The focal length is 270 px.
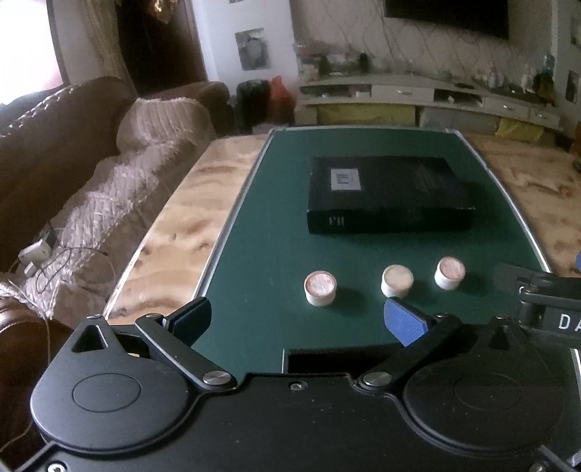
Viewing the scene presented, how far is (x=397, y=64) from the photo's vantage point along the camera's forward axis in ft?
5.427

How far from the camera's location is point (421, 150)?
57.5 centimetres

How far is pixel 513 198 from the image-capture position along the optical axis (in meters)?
0.442

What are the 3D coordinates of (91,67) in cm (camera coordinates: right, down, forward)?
(-160.8, -130.9, 136.3)

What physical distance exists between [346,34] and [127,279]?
2042mm

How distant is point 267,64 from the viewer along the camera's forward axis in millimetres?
1750

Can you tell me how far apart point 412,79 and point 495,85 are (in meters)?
0.654

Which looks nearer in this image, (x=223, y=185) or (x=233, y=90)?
(x=223, y=185)

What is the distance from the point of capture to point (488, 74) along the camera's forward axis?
4.511ft

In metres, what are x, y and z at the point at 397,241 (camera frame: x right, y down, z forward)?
(0.150, 0.011, 0.386)

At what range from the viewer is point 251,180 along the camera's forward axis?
552mm

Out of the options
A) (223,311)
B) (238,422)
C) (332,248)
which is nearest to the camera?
(238,422)

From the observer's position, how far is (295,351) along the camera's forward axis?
0.231 metres

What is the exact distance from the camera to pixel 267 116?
183.5 centimetres

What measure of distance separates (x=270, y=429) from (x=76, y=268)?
2.565ft

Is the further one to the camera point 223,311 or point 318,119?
point 318,119

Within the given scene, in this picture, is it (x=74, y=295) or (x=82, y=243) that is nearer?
(x=74, y=295)

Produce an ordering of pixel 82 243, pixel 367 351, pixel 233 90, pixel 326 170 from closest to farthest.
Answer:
pixel 367 351 < pixel 326 170 < pixel 82 243 < pixel 233 90

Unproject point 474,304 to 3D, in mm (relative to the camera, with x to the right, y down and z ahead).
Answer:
(230, 92, 290)

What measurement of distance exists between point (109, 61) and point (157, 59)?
0.501 m

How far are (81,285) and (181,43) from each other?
7.204 feet

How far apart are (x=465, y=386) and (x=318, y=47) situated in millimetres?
2064

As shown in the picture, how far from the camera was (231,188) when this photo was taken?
563 mm
